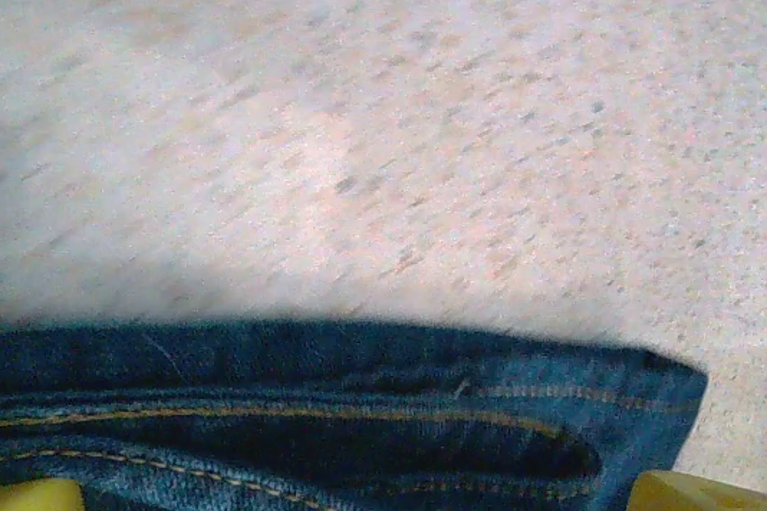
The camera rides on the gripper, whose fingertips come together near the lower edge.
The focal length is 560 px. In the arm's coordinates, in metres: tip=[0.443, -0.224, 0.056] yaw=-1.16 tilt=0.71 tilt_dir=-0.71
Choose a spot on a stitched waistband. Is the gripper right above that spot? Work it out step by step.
Stitched waistband: pixel (313, 447)
Spot straight below the gripper: (259, 436)
Gap right in the picture ≈ 0.013 m
Gap up in the picture ≈ -0.006 m
Picture right, in the arm's axes = (cos(yaw), sin(yaw)) = (cos(-1.16), sin(-1.16)) = (0.399, -0.917)
Picture up, in the arm's axes = (-sin(yaw), cos(yaw)) = (0.917, 0.399)
Move = gap right · picture right + gap up · picture up = 0.013 · (0.399, -0.917) + (-0.006) · (0.917, 0.399) = (0.000, -0.014) m
Goal = tip + move = (0.443, -0.224) + (0.000, -0.014) = (0.443, -0.238) m
Distance to move = √(0.000² + (-0.014)²) = 0.014 m
Lined up (within 0.02 m)? 0.014 < 0.02, so yes
